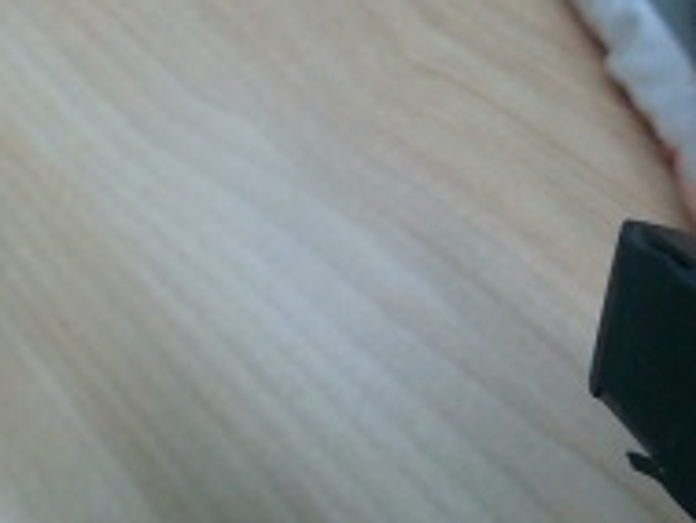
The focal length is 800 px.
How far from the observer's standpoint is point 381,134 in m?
0.206

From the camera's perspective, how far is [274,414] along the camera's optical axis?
165 millimetres

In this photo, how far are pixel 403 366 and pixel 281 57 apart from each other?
0.093m

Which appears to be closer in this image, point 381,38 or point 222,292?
point 222,292

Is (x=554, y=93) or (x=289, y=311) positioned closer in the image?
(x=289, y=311)

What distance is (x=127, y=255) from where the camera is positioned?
180mm

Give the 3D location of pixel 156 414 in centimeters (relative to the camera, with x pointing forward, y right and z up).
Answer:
(16.2, -4.0, -3.2)

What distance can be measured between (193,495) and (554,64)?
14.6 centimetres

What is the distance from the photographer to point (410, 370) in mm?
173

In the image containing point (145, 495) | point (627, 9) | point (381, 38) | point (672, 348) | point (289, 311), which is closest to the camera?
point (672, 348)

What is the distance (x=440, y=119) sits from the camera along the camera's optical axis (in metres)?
0.210

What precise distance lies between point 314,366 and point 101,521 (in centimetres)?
5.3

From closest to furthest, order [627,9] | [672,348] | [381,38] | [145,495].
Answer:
[672,348]
[145,495]
[627,9]
[381,38]

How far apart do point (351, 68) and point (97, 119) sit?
2.72 inches

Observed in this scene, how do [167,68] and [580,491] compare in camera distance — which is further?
[167,68]

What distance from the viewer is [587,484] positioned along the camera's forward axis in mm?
165

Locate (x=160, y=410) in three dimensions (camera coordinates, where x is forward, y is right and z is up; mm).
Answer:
(163, -39, -31)

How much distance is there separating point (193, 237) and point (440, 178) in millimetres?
61

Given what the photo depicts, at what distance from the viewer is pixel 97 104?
203 mm

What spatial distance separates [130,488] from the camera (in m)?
0.154

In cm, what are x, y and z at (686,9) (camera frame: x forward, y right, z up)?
(19.6, 7.6, 5.8)

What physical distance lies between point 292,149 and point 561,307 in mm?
72

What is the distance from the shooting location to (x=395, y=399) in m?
0.169
